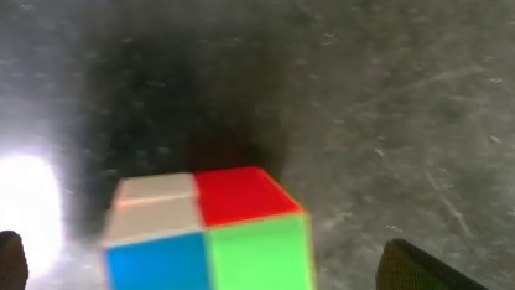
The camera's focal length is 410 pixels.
[request] To reach the multicoloured puzzle cube, how far do I go left or right, up or down, forward or back in centimetres? Answer in JSON. Positive means left and up and forward.
[reply] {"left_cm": -0.2, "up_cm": -0.6, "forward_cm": 0.1}
